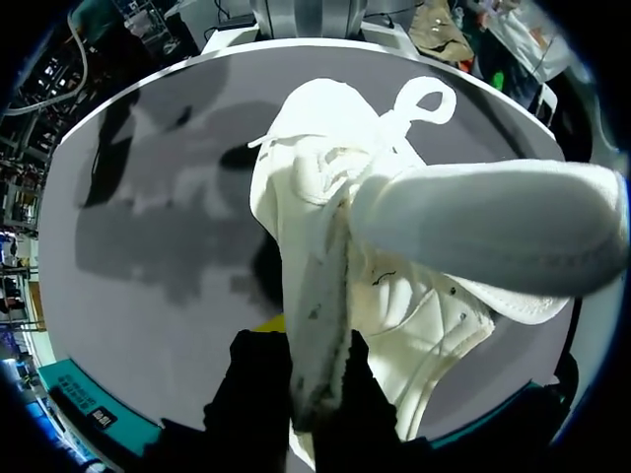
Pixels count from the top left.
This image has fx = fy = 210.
Query: How far does the camera sit from pixel (141, 197)?
A) 197 mm
B) 902 mm
C) 92 mm
D) 422 mm
Result: A
Query: I'd like the distance from the camera to pixel (206, 309).
A) 353 mm
B) 673 mm
C) 185 mm
D) 1286 mm
Result: C
Query: What's the range from the camera to pixel (177, 136)?
A) 70 mm
B) 41 mm
C) 120 mm
D) 204 mm
Result: D
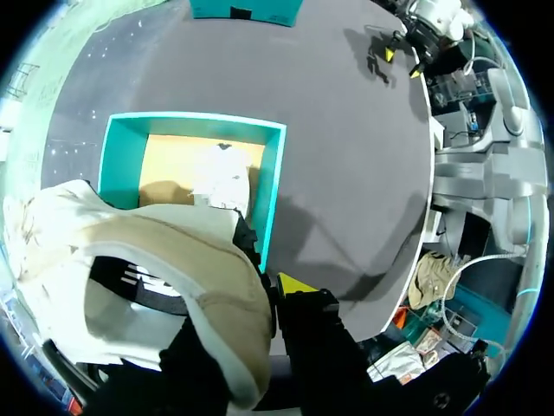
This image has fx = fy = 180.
Query: How far does the camera sit from pixel (204, 58)?
A) 317 mm
B) 592 mm
C) 91 mm
D) 170 mm
Result: A
Query: I'd like the distance from the camera to pixel (335, 140).
A) 406 mm
B) 135 mm
C) 78 mm
D) 234 mm
Result: A
Query: What's the range from the camera to pixel (344, 257)?
A) 455 mm
B) 226 mm
C) 916 mm
Result: A
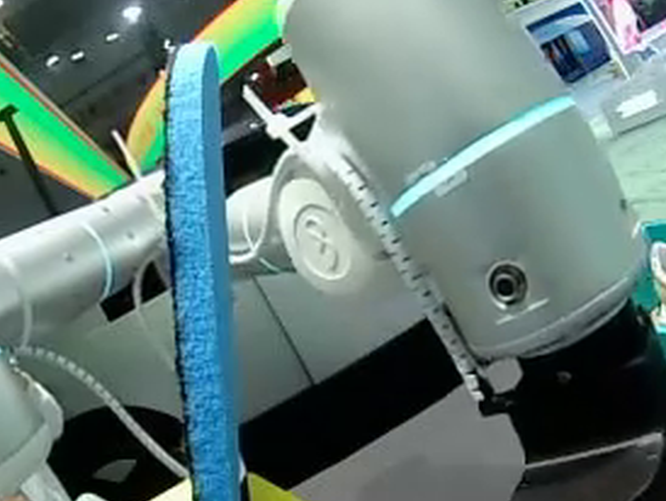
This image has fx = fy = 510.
Query: How far does the camera sit from pixel (363, 368)?
A) 2714 mm
B) 1502 mm
Result: A
Query: I'd like the distance from the camera to pixel (555, 317).
A) 269 mm
B) 176 mm
Result: B
Query: What's the range from the camera to pixel (533, 492)?
A) 118 mm
B) 181 mm
Result: B
